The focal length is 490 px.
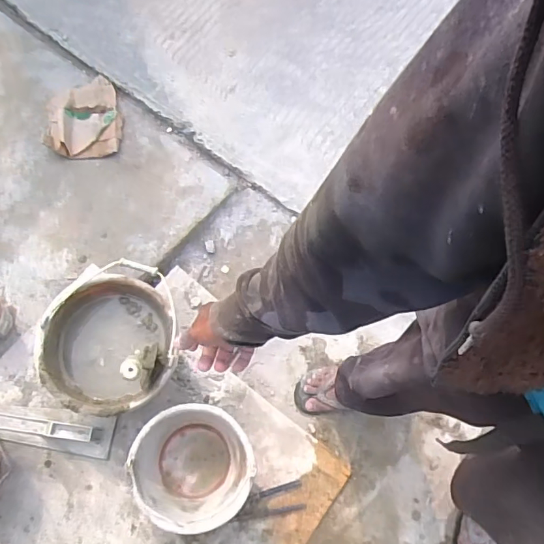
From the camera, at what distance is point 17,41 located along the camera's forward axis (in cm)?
145.0

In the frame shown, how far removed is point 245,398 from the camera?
114.4cm

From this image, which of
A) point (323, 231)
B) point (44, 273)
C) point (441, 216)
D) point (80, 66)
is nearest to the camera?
point (441, 216)

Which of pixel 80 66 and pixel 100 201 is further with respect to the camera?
pixel 80 66

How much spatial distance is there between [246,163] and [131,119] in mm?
348

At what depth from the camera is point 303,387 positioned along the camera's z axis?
1.171 metres

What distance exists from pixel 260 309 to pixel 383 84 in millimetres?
1272

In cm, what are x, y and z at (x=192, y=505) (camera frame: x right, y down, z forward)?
(-16.6, 48.5, 101.4)

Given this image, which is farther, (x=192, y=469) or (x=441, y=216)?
(x=192, y=469)

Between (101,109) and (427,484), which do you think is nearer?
(427,484)

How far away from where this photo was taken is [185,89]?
4.758 ft

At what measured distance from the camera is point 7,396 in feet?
3.484

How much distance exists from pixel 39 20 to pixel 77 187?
0.599 m

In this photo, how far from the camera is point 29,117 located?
1.328 m

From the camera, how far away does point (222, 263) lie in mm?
1289

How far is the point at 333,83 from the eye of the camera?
1.426 m

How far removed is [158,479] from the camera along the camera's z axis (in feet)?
3.550

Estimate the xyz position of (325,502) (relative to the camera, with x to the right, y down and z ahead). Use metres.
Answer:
(0.120, 0.516, 1.092)

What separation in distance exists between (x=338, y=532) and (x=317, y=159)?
0.980 metres

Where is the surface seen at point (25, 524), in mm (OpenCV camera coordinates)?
(-504, 516, 998)

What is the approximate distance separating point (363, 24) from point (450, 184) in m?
1.399

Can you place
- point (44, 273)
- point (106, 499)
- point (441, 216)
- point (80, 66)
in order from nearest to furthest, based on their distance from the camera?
point (441, 216) < point (106, 499) < point (44, 273) < point (80, 66)

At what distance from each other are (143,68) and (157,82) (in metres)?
0.074
